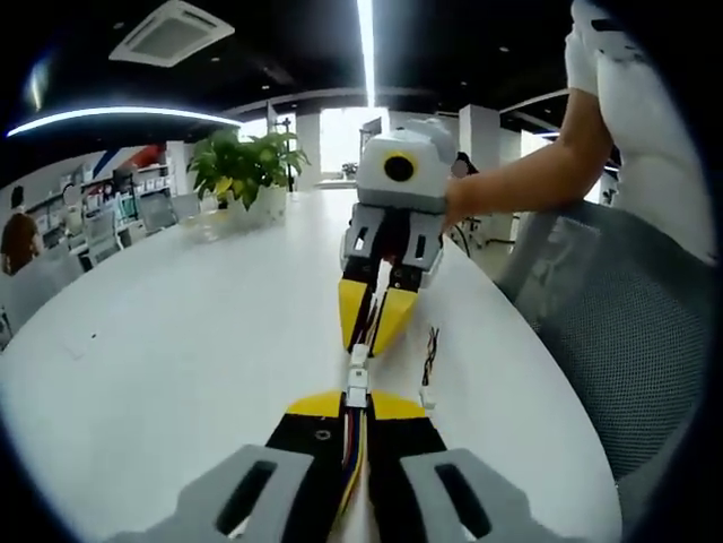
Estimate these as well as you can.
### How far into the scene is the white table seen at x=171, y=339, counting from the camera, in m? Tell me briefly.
Roughly 0.206 m from the viewpoint.

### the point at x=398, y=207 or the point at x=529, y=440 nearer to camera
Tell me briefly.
The point at x=529, y=440 is nearer.

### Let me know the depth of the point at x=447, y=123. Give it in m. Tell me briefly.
The camera is 4.622 m from the point at x=447, y=123.

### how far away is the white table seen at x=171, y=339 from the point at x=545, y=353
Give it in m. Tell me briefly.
0.406 m or so.

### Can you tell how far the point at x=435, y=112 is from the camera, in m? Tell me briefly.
Its depth is about 4.562 m.

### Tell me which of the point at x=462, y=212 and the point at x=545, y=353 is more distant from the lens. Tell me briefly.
I'd go with the point at x=462, y=212.

